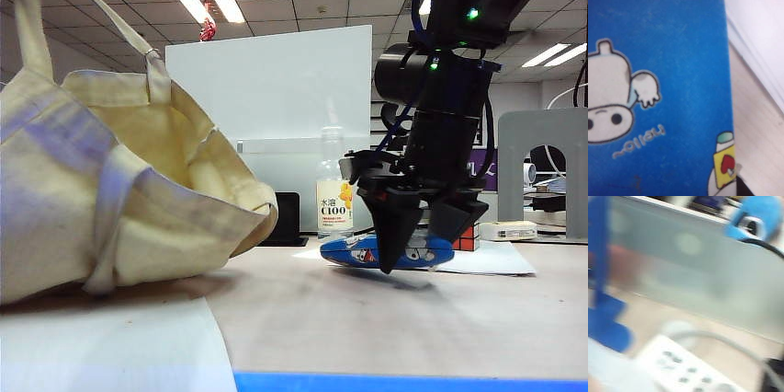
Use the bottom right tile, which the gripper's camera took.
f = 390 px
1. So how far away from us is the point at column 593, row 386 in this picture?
I'd estimate 0.473 m.
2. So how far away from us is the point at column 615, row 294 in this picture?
I'd estimate 0.630 m.
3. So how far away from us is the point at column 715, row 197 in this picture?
I'd estimate 0.790 m.
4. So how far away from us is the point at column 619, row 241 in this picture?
I'd estimate 0.571 m.
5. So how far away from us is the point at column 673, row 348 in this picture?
I'd estimate 0.523 m.
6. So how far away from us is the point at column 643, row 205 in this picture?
I'd estimate 0.512 m.
